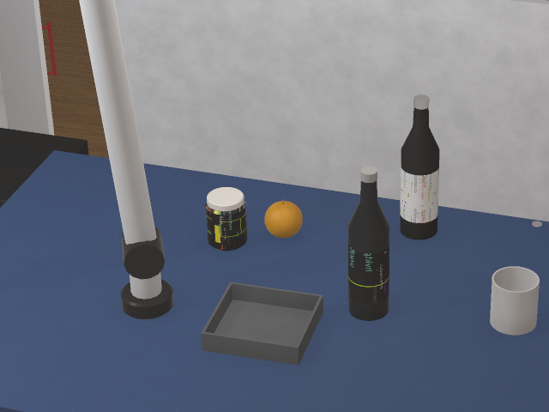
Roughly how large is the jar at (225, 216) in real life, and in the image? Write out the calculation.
Real size ≈ 12.5 cm
Opposite edges: (225, 187), (227, 249)
Apparent size = sqrt((227 - 225)^2 + (249 - 187)^2) = 62 px
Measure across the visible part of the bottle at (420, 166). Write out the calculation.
Real size ≈ 7.4 cm
Opposite edges: (400, 166), (438, 167)
Apparent size = sqrt((438 - 400)^2 + (167 - 166)^2) = 38 px
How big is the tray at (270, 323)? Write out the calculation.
Real size ≈ 19.2 cm
Opposite edges: (211, 315), (314, 330)
Apparent size = sqrt((314 - 211)^2 + (330 - 315)^2) = 104 px
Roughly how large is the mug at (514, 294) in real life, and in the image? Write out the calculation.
Real size ≈ 12.6 cm
Opposite edges: (512, 334), (516, 266)
Apparent size = sqrt((516 - 512)^2 + (334 - 266)^2) = 68 px
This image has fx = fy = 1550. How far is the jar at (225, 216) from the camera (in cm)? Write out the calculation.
Distance from the camera = focal length * real size / apparent size = 1550 * 12.5 / 62 = 312.5 cm
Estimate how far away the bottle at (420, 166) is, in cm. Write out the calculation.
Distance from the camera = focal length * real size / apparent size = 1550 * 7.4 / 38 = 301.8 cm
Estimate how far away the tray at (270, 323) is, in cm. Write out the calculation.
Distance from the camera = focal length * real size / apparent size = 1550 * 19.2 / 104 = 286.2 cm
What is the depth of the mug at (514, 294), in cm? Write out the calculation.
Distance from the camera = focal length * real size / apparent size = 1550 * 12.6 / 68 = 287.2 cm
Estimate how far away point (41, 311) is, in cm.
295.7
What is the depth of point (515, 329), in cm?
283.8
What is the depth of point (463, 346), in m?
2.82
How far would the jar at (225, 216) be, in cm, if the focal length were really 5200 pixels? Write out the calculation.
Distance from the camera = focal length * real size / apparent size = 5200 * 12.5 / 62 = 1048.4 cm
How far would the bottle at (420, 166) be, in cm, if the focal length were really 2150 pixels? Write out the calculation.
Distance from the camera = focal length * real size / apparent size = 2150 * 7.4 / 38 = 418.7 cm
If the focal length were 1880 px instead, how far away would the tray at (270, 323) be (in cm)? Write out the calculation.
Distance from the camera = focal length * real size / apparent size = 1880 * 19.2 / 104 = 347.1 cm
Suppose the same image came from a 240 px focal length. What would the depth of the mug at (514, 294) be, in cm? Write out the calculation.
Distance from the camera = focal length * real size / apparent size = 240 * 12.6 / 68 = 44.5 cm
